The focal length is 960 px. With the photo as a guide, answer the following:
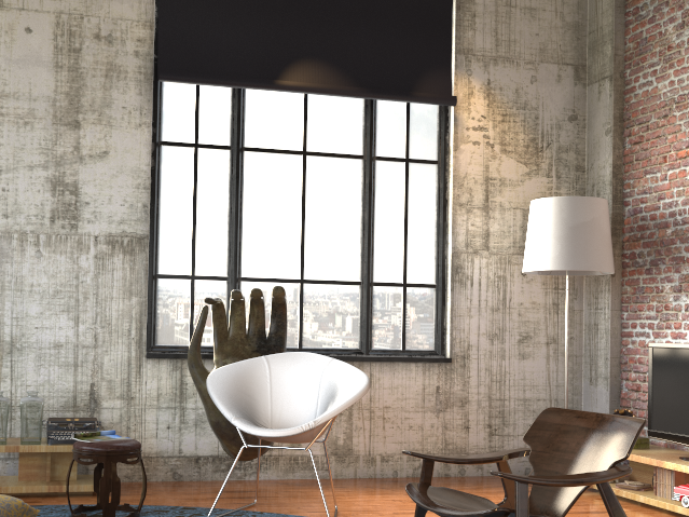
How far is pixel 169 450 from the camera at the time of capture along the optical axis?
7.16m

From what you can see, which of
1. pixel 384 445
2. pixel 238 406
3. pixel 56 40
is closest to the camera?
pixel 238 406

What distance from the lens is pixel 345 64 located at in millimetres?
7806

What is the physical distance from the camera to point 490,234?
321 inches

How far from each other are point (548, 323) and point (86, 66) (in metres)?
4.33

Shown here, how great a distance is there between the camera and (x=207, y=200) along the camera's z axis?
7.49 meters

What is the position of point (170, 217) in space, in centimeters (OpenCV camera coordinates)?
(-135, -32, 739)

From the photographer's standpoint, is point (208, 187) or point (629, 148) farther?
point (629, 148)

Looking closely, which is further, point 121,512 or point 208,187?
point 208,187

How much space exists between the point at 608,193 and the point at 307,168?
8.24 ft

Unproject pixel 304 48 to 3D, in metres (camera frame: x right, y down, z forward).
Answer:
(-0.32, -1.67, 7.70)

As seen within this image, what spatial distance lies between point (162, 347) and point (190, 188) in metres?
1.26

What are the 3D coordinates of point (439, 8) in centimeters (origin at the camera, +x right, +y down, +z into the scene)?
(77, -206, 810)

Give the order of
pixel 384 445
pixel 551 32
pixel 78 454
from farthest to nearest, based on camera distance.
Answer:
pixel 551 32, pixel 384 445, pixel 78 454

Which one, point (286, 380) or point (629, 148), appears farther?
point (629, 148)

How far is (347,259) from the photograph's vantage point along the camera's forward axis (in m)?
7.84

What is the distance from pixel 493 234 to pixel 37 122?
380 centimetres

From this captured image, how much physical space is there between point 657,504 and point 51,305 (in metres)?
4.50

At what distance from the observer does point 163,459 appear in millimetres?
7140

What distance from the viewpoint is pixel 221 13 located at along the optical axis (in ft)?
24.6

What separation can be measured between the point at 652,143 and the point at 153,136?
3917 millimetres

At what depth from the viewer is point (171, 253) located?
7.37 metres

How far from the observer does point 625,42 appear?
8239 millimetres
